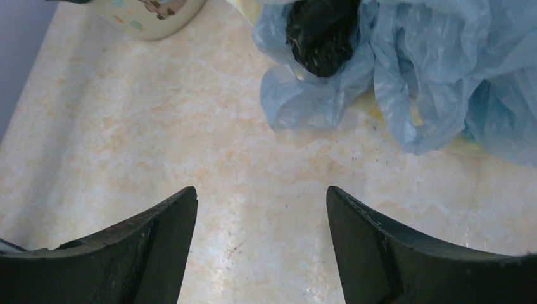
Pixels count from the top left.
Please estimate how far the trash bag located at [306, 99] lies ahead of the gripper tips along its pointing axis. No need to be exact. 12 centimeters
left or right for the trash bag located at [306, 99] right
